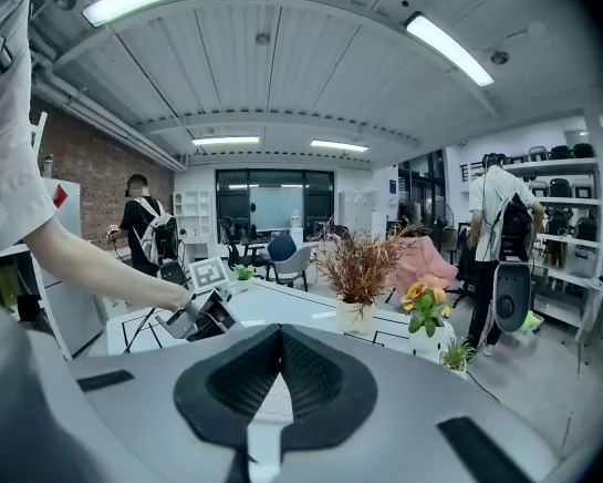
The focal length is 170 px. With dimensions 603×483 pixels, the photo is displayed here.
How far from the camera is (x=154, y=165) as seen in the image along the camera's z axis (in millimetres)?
2620

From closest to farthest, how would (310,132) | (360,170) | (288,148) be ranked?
(310,132) → (288,148) → (360,170)

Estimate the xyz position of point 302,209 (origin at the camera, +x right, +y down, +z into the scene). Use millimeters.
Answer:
(37, -875, 4602)

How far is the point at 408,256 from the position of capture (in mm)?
2001

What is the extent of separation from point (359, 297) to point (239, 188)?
14.437ft

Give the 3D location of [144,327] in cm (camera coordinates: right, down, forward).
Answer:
(-41.2, 23.2, 30.4)

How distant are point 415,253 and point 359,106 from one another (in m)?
2.331

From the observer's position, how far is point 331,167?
4.485 metres

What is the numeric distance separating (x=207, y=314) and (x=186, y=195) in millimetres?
4441

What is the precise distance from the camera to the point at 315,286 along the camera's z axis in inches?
99.19

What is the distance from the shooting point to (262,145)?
11.721 feet

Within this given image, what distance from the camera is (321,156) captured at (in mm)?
4382

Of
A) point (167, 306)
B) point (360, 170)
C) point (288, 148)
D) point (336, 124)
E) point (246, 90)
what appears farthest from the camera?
point (360, 170)

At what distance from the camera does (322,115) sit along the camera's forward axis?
250.6 centimetres

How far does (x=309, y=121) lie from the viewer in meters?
2.500

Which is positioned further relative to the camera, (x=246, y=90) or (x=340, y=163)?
(x=340, y=163)

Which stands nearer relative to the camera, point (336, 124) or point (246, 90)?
point (246, 90)

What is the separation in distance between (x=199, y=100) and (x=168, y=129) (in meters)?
0.787

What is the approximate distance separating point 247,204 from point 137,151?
2.775 meters

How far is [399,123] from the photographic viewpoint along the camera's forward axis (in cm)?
254.7

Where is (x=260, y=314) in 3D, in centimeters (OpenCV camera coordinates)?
(-11.5, 20.9, 44.8)

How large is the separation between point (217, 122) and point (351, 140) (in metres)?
2.754

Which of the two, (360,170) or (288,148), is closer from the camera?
(288,148)
